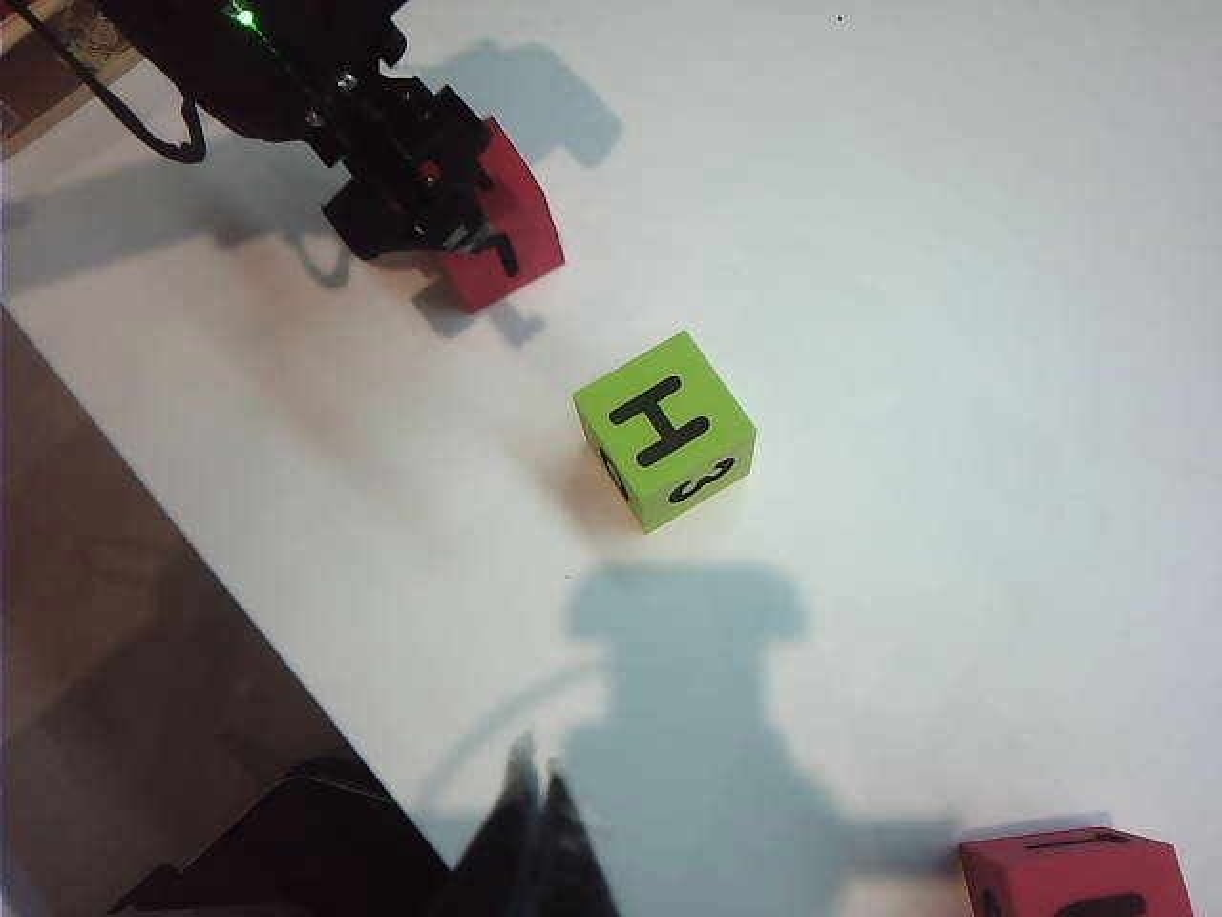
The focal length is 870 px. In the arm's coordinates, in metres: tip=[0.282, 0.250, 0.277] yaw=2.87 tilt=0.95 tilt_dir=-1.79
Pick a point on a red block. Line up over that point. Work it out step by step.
Red block: pixel (1089, 870)
Spot straight below the gripper: (654, 816)
Gap right in the image ~ 0.133 m
Gap up in the image ~ -0.012 m
Image right, in the arm's axes = (cos(yaw), sin(yaw)) = (cos(2.87), sin(2.87)) = (-0.963, 0.268)
Image up, in the arm's axes = (-sin(yaw), cos(yaw)) = (-0.268, -0.963)
Move = gap right * image right + gap up * image up = 0.133 * (-0.963, 0.268) + (-0.012) * (-0.268, -0.963) = (-0.125, 0.047) m
Goal = tip + move = (0.282, 0.250) + (-0.125, 0.047) = (0.157, 0.297) m
Distance to move = sqrt((-0.125)**2 + 0.047**2) = 0.134 m
Already lined up (within 0.02 m)? 0.134 >= 0.02, so no
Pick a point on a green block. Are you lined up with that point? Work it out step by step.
Green block: pixel (663, 421)
Spot straight below the gripper: (654, 816)
Gap right in the image ~ 0.006 m
Gap up in the image ~ 0.136 m
Image right, in the arm's axes = (cos(yaw), sin(yaw)) = (cos(2.87), sin(2.87)) = (-0.963, 0.268)
Image up, in the arm's axes = (-sin(yaw), cos(yaw)) = (-0.268, -0.963)
Move = gap right * image right + gap up * image up = 0.006 * (-0.963, 0.268) + 0.136 * (-0.268, -0.963) = (-0.042, -0.129) m
Goal = tip + move = (0.282, 0.250) + (-0.042, -0.129) = (0.240, 0.121) m
Distance to move = sqrt((-0.042)**2 + (-0.129)**2) = 0.136 m
Lined up (within 0.02 m)? 0.136 >= 0.02, so no
